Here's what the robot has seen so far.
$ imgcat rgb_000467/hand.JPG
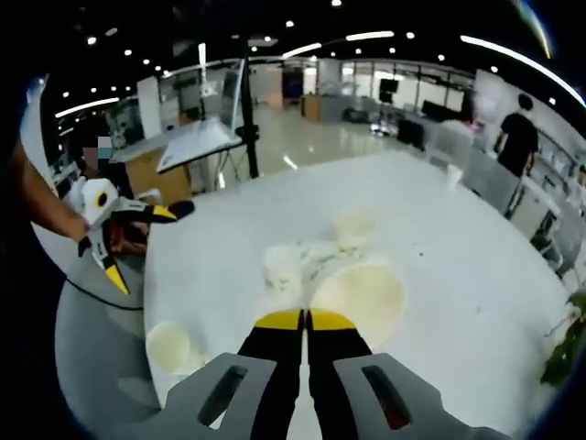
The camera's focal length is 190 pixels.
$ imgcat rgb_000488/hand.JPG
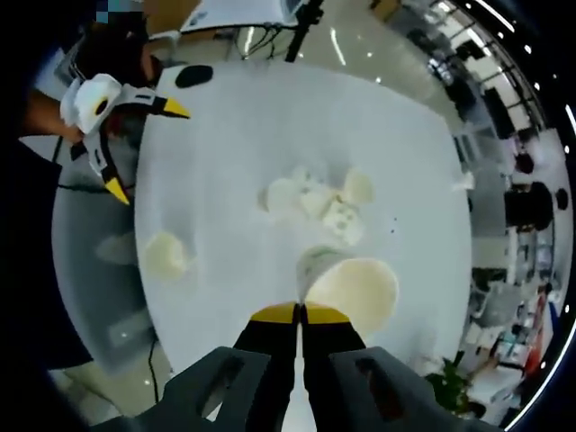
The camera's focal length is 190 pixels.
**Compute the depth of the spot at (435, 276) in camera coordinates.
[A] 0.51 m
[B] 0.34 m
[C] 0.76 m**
[A]

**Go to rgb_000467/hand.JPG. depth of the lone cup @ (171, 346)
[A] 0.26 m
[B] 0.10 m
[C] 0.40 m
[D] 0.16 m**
[D]

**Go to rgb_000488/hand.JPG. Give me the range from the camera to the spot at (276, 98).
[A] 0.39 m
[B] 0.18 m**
[A]

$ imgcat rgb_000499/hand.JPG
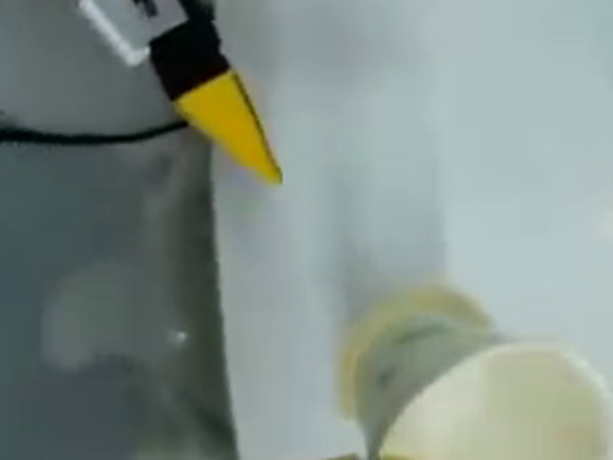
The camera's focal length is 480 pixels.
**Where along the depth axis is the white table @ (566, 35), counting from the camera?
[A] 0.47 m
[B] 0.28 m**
[B]

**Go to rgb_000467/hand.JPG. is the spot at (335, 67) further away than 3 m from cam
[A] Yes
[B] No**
[A]

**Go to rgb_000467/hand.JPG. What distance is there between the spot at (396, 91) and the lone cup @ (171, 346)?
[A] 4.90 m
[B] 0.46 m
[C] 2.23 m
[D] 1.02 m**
[A]

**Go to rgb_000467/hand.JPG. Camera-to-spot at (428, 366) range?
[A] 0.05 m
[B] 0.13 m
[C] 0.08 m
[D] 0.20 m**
[D]

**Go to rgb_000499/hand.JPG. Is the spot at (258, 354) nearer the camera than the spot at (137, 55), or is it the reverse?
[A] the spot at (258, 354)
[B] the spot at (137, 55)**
[B]

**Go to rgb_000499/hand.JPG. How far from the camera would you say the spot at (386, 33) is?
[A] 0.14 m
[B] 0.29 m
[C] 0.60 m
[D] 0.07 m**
[B]

